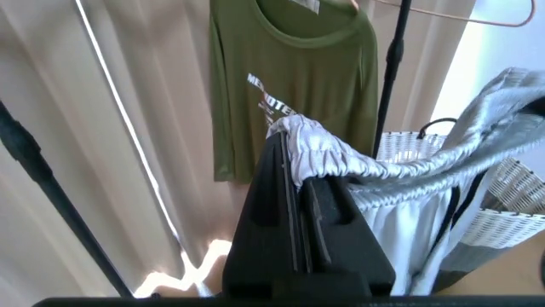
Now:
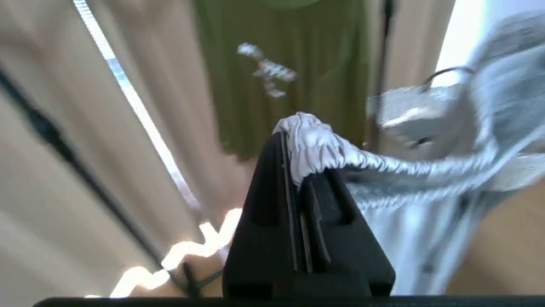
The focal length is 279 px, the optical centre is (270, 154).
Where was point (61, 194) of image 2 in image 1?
[30, 210]
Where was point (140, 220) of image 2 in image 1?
[115, 244]
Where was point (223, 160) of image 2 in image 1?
[214, 187]
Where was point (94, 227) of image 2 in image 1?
[63, 248]
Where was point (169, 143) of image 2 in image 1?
[158, 165]
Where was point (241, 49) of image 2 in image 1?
[249, 78]
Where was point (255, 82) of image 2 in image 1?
[259, 112]
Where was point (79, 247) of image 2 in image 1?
[41, 270]
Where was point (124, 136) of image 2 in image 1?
[111, 154]
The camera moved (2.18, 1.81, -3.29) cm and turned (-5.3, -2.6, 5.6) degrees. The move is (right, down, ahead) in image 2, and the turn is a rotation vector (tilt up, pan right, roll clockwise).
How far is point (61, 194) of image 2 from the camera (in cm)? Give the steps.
In image 1: (30, 210)
Lens distortion: small
Without the rotation = (30, 210) rotated by (5.3, 2.6, -5.6) degrees = (60, 203)
Parallax in y = 203 - 194 = 9 px, too small to triangulate
Depth ≈ 73.9 cm
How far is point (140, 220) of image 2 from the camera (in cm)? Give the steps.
In image 1: (115, 244)
Lens distortion: small
Without the rotation = (115, 244) rotated by (5.3, 2.6, -5.6) degrees = (143, 228)
Parallax in y = 228 - 220 = 8 px, too small to triangulate
Depth ≈ 89.5 cm
